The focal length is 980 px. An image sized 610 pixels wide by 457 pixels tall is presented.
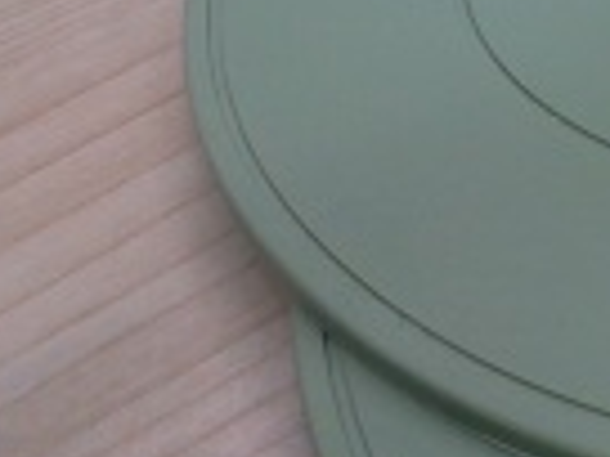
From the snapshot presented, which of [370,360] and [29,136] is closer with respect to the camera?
[370,360]

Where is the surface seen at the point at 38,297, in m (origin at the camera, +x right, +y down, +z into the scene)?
(-0.037, 0.010, 0.138)

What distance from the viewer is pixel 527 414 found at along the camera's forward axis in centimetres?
10.3

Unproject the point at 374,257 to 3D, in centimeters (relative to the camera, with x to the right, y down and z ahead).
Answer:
(0.8, 0.4, 11.7)

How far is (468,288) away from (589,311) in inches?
0.55

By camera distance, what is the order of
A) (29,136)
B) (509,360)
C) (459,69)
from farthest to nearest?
(29,136), (459,69), (509,360)

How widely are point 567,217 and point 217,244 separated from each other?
50 mm

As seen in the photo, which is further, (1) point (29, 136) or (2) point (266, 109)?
(1) point (29, 136)

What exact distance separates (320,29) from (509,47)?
0.024 metres

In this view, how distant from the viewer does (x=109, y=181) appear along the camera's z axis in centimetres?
15.0

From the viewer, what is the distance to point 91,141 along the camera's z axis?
0.509 feet

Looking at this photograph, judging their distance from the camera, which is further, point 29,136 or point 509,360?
point 29,136

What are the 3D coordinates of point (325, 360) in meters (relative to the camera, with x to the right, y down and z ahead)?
(0.002, 0.016, 0.115)

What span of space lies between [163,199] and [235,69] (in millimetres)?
24

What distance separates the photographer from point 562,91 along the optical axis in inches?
4.62

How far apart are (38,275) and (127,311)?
15mm

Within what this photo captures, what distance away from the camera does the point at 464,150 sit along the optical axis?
12.5 centimetres

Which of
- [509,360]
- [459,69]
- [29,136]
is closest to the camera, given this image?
[509,360]

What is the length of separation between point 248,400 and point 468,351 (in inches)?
1.25

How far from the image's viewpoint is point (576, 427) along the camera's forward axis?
0.101 m

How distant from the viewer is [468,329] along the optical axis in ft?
0.359

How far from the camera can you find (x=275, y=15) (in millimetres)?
131

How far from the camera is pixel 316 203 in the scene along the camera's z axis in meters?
0.122
